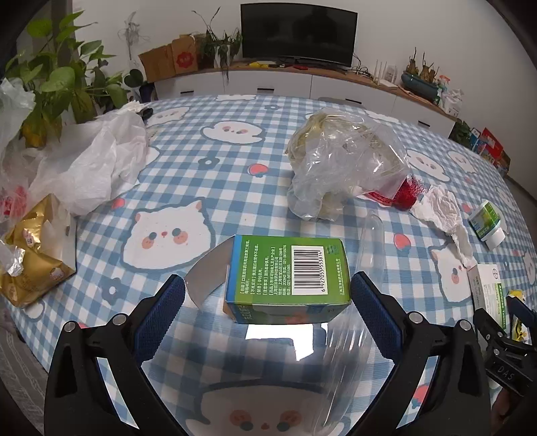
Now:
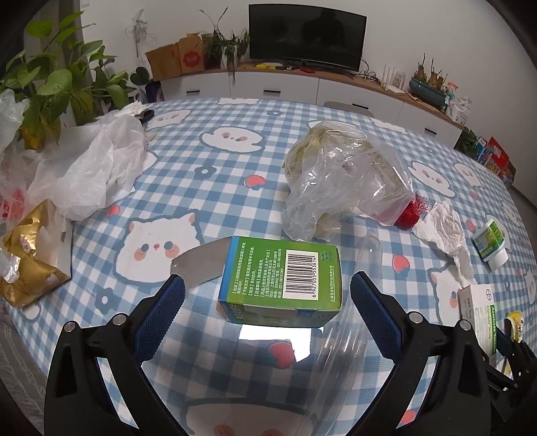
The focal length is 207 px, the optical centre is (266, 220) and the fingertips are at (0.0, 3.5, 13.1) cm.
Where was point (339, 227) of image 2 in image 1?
[341, 208]
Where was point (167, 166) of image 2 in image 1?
[170, 159]
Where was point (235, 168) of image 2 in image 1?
[237, 158]
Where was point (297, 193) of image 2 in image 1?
[302, 172]
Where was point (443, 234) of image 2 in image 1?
[440, 215]
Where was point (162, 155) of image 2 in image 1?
[164, 149]
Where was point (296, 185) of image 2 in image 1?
[301, 166]
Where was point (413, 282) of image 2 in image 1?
[415, 258]
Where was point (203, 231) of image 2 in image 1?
[211, 216]
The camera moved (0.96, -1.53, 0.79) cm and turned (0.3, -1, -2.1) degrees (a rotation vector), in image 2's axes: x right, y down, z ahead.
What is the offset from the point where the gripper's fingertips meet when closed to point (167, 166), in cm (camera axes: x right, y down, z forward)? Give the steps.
Same point in image 1: (170, 159)
Lens distortion: noticeable, but triangulation still works here
With the camera's turn undone = (170, 159) rotated by (-0.3, 1, 2.1) degrees = (177, 157)
Parallax in x = 177 - 167 = 10 px
Pixels from centre = 177 - 266 = -89 px
Depth = (focal length × move right - pixels from centre × move ahead) / parallax = (207 × 0.96 - (-89) × 0.79) / 10 = (198.72 - (-70.31)) / 10 = 269.03 / 10 = 26.9 cm
Right of the camera ≈ -14.4 cm
Down from the camera ≈ -7.9 cm
Offset = (right, down, depth) - fingertips = (-14.4, -7.9, 26.9) - (0.0, 3.5, 13.1) = (-14.4, -11.4, 13.8) cm
Would the fingertips close on that exact spot? no
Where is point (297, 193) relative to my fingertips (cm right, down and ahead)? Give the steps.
Same point in image 1: (302, 172)
Lens distortion: small
With the camera's turn undone = (302, 172) rotated by (-0.3, 1, 2.1) degrees = (307, 174)
Parallax in y = 174 - 193 = -19 px
Pixels from centre = 174 - 220 = -46 px
Depth = (focal length × move down - pixels from centre × move ahead) / parallax = (207 × (-1.53) - (-46) × 0.79) / (-19) = (-316.71 - (-36.34)) / (-19) = -280.37 / (-19) = 14.8 cm
Right of the camera = (x - centre x) × depth / focal length = (297 - 266) × 14.8 / 207 = 2.2 cm
Down from the camera = (y - centre y) × depth / focal length = (193 - 220) × 14.8 / 207 = -1.9 cm
Offset = (right, down, depth) - fingertips = (2.2, -1.9, 14.8) - (0.0, 3.5, 13.1) = (2.2, -5.4, 1.7) cm
Would the fingertips close on that exact spot? no
